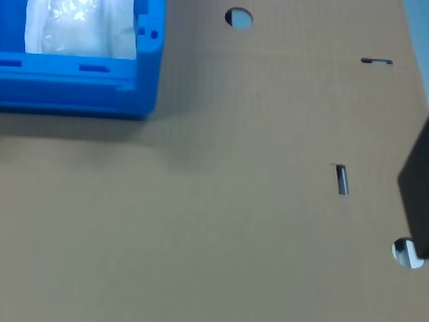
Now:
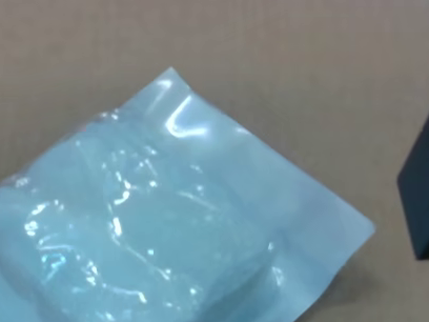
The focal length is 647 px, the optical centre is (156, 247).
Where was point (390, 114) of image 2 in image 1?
out of view
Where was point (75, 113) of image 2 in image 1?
out of view
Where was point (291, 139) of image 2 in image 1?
out of view
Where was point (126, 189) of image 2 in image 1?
out of view
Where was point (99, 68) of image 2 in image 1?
out of view
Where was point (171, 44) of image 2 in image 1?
out of view
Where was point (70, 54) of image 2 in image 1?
out of view
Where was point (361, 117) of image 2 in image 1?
out of view
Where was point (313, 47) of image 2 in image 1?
out of view
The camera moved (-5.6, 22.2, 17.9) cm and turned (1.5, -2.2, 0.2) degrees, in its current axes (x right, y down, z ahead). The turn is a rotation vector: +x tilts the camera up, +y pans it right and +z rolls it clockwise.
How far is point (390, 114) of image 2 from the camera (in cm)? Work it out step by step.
In image 1: out of view, so can't triangulate
Estimated depth ≈ 18.3 cm
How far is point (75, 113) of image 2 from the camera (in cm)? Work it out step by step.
In image 1: out of view, so can't triangulate
Estimated depth ≈ 17.6 cm
